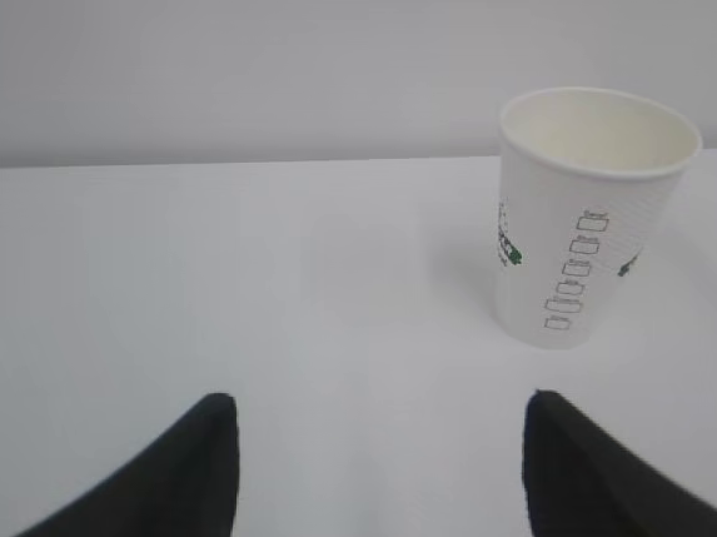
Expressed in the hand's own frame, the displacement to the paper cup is 9.6 cm to the right, 2.1 cm up and 14.4 cm forward.
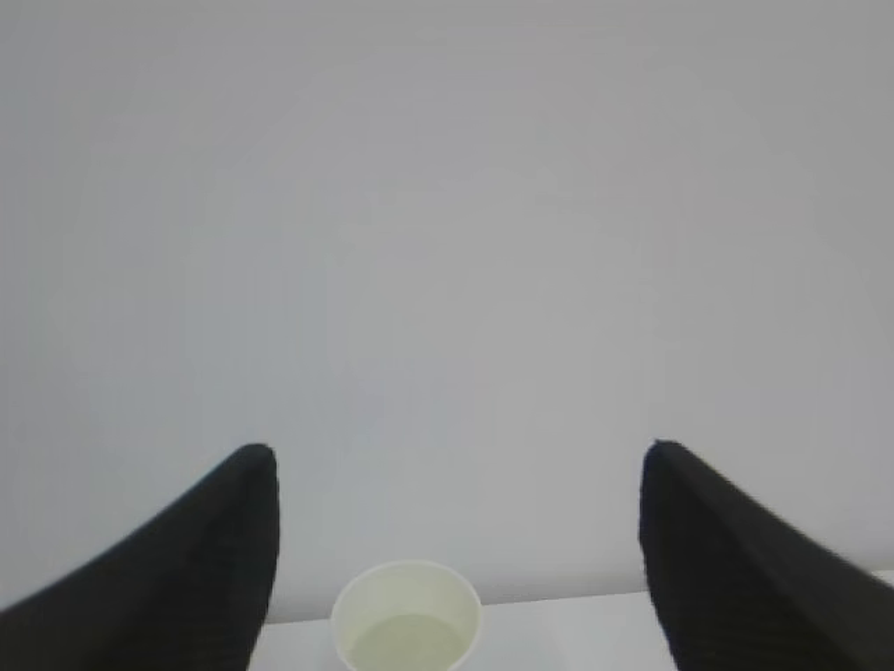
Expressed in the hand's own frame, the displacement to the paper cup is 2.8 cm to the left, 26.1 cm down and 23.6 cm forward.
